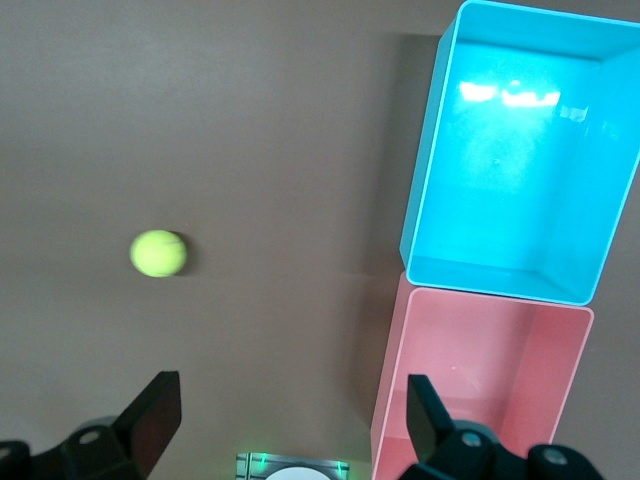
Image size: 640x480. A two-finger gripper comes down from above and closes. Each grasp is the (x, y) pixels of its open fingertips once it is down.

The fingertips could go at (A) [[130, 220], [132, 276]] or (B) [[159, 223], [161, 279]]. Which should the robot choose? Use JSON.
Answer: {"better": "B", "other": "slips"}

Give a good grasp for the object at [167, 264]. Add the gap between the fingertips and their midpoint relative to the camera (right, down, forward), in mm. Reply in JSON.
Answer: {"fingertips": [[142, 227], [181, 276]], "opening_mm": 88, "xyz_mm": [-232, 16, 558]}

